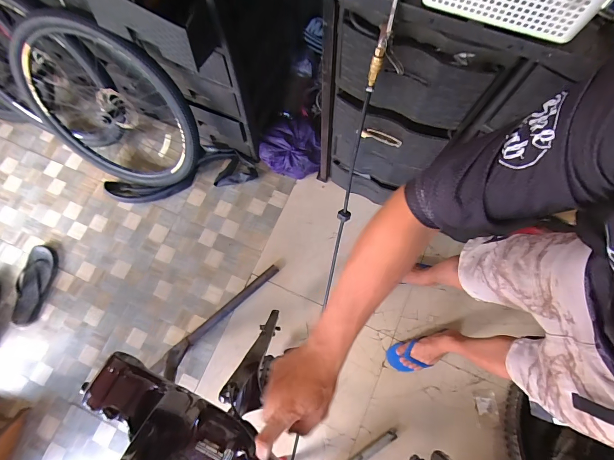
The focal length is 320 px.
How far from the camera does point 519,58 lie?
1.812ft

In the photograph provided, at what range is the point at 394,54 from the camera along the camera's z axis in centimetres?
60.1

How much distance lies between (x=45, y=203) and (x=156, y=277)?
61.2cm

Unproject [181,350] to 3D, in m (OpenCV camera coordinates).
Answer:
(-0.448, 0.432, 1.155)

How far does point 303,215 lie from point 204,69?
2.124 ft

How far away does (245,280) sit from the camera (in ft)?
4.242

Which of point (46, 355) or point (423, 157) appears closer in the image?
point (423, 157)

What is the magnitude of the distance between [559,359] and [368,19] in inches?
26.88

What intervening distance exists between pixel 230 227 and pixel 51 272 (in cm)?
73.9

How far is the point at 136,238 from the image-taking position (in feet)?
4.460

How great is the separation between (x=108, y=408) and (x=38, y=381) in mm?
1107

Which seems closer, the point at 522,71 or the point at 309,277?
the point at 522,71

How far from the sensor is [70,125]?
54.89 inches

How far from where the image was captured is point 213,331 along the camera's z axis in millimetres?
1245

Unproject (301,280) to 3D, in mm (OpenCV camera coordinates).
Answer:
(-21, 201, 1289)

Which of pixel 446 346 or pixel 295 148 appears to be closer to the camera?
pixel 446 346

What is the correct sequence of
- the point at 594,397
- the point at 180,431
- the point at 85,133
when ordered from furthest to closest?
1. the point at 85,133
2. the point at 594,397
3. the point at 180,431

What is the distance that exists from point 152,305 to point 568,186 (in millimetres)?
1356

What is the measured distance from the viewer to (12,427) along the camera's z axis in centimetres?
115.6

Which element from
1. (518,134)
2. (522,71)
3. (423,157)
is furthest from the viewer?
(423,157)

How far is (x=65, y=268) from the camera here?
4.337ft

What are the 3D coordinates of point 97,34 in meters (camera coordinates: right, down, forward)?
(-0.588, -0.550, 0.907)

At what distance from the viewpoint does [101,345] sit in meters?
1.241
